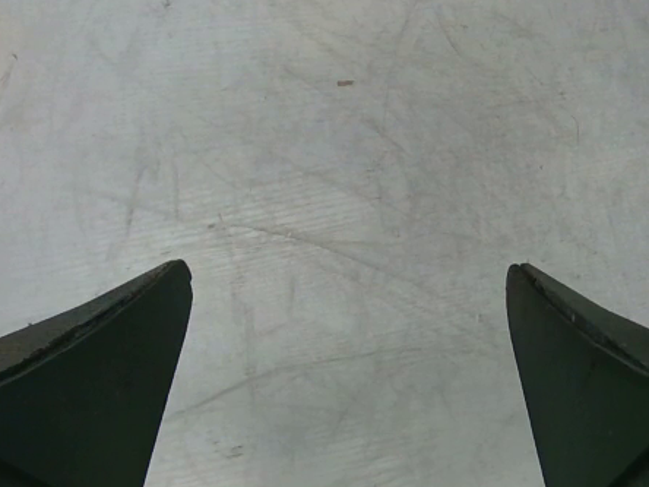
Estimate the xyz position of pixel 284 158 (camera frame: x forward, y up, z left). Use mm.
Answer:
(357, 53, 24)

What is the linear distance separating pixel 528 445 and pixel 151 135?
11.67 inches

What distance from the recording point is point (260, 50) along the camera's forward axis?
1.188 feet

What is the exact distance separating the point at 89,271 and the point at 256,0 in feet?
0.643

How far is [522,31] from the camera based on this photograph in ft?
1.223

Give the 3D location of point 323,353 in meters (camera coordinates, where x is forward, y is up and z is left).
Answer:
(0.347, -0.065, 0.000)

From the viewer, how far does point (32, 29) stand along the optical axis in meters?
0.356

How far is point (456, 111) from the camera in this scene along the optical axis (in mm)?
365

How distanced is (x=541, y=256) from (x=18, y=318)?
0.314 metres

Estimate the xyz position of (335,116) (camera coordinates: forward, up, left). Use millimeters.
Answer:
(361, 80, -7)

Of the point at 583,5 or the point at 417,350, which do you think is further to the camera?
the point at 583,5

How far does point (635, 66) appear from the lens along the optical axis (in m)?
0.374

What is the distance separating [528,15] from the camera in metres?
0.374

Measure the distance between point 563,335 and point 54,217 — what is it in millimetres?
317

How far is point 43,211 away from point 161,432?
145 millimetres

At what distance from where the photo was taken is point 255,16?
0.364 meters

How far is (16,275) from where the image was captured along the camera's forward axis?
34.3 cm

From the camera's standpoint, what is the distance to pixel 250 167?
35.5cm

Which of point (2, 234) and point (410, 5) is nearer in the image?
point (2, 234)

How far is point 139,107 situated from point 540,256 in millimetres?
266

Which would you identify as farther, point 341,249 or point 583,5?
point 583,5
